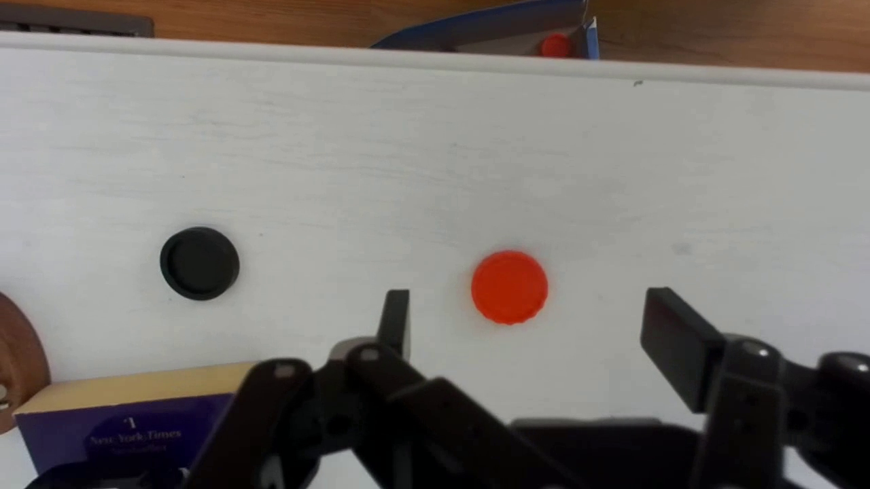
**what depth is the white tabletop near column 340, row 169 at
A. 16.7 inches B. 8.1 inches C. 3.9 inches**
B. 8.1 inches

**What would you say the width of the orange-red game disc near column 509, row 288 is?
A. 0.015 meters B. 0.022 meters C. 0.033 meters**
C. 0.033 meters

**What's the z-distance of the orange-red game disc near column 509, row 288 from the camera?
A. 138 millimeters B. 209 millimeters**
B. 209 millimeters

